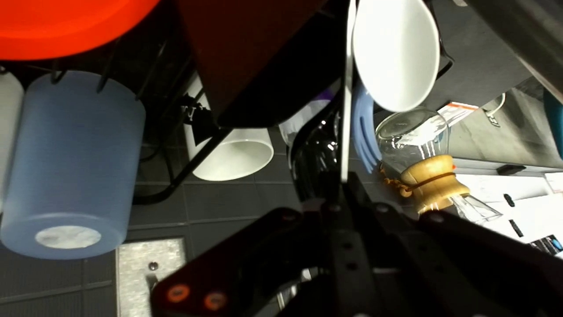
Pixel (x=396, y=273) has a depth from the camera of 9 centimetres.
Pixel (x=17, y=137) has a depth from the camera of 22 centimetres.
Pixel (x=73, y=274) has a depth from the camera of 26 centimetres.
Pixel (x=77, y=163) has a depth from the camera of 21 centimetres.
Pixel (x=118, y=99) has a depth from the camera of 25 centimetres.
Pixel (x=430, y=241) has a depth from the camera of 10 centimetres.
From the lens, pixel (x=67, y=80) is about 23 centimetres away.
